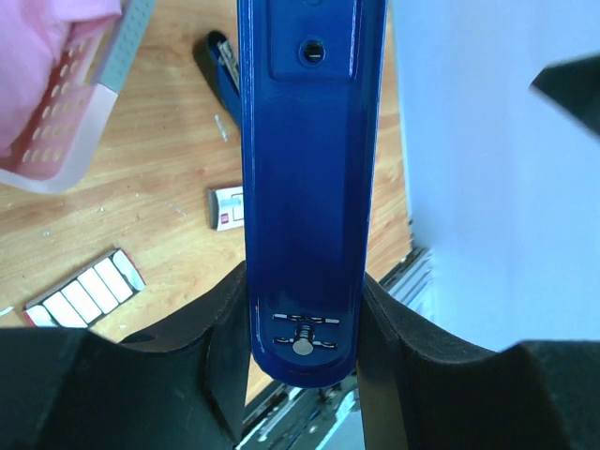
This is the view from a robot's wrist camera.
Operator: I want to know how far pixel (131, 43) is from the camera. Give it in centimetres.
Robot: 20.0
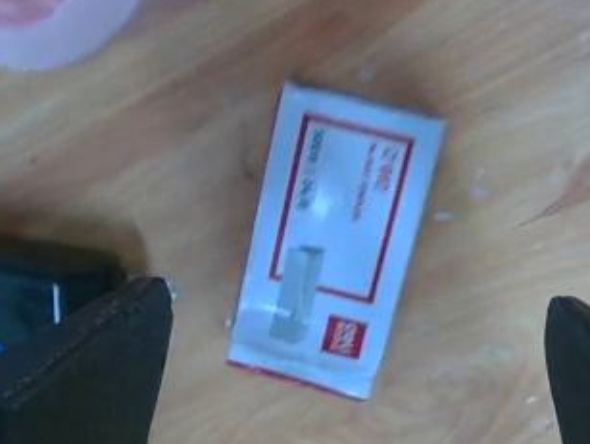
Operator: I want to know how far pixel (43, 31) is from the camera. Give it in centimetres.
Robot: 10.6
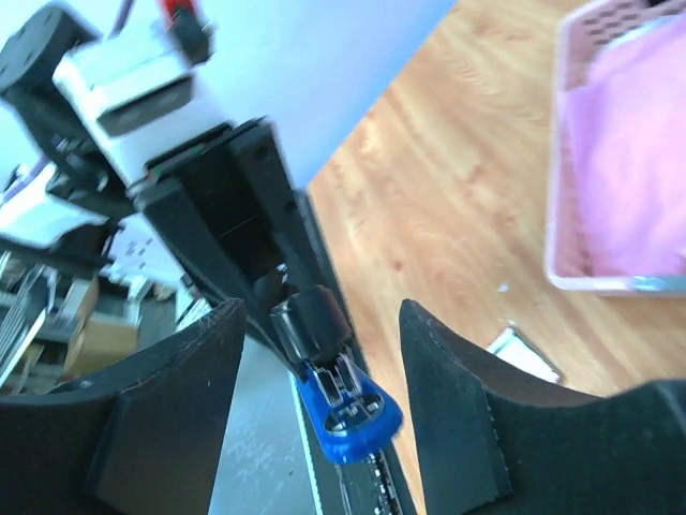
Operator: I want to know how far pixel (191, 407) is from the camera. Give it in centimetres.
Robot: 9.6
